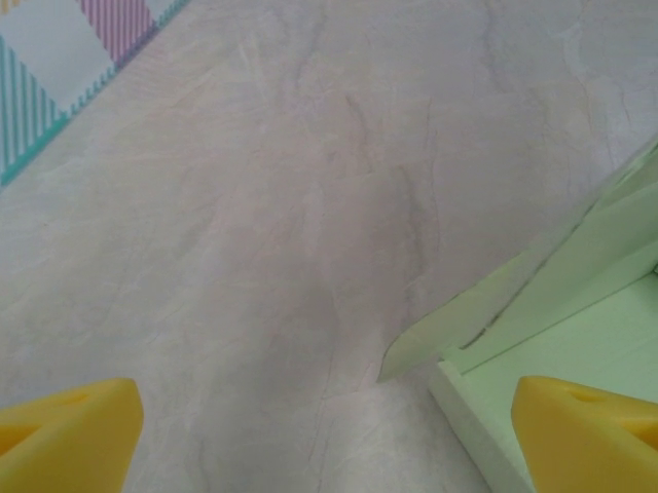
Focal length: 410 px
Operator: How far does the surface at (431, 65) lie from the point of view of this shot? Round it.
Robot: 36 centimeters
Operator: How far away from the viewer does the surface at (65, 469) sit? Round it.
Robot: 7 centimeters
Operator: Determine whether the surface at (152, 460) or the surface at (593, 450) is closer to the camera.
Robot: The surface at (593, 450)
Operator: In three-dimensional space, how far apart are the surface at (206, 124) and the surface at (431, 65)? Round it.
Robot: 21 centimeters
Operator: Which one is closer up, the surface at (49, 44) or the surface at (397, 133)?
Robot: The surface at (397, 133)
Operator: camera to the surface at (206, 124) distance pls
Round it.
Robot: 35 centimeters
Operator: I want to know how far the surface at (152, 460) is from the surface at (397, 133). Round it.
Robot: 27 centimeters
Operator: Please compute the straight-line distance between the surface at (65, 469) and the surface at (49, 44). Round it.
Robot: 44 centimeters
